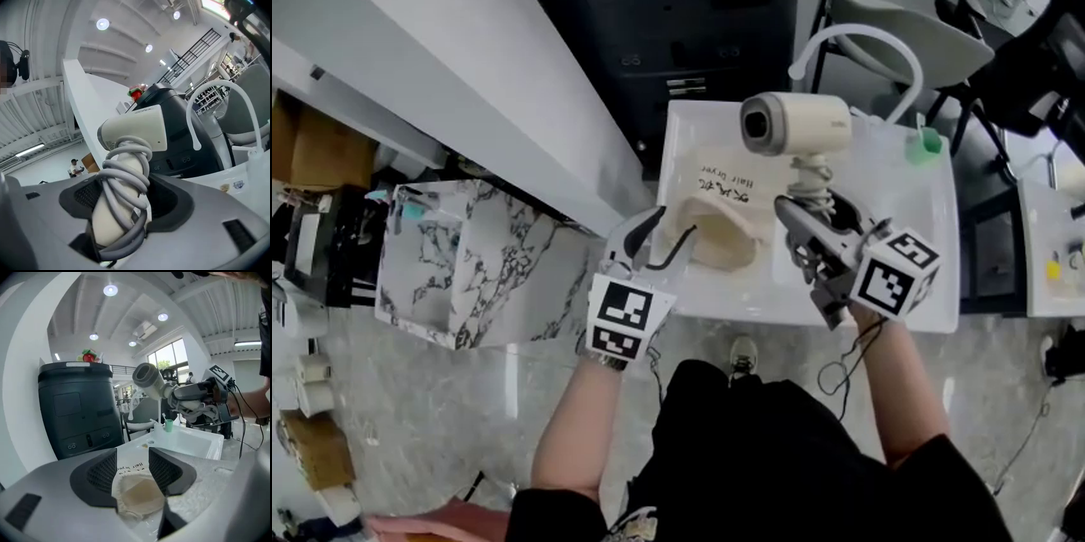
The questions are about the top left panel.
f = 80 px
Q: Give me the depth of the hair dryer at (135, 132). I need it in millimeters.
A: About 116 millimeters.
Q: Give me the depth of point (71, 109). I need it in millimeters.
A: About 1715 millimeters.
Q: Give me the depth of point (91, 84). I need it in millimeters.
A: About 718 millimeters.
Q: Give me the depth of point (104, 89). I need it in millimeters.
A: About 2180 millimeters.
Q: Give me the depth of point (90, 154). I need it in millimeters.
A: About 1386 millimeters.
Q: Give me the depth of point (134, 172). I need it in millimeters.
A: About 83 millimeters.
